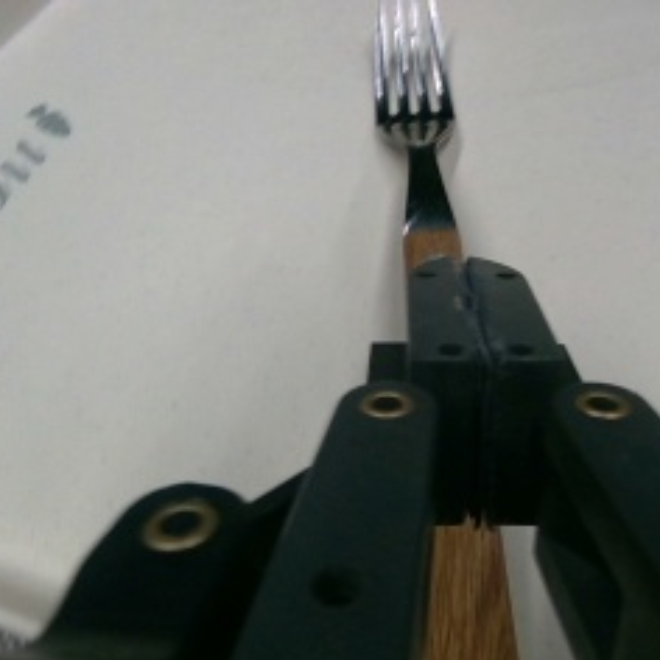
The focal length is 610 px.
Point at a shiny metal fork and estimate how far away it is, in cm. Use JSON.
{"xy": [412, 96], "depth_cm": 18.7}
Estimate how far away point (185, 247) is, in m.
0.163
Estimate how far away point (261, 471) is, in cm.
13.0
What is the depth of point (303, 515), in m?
0.059
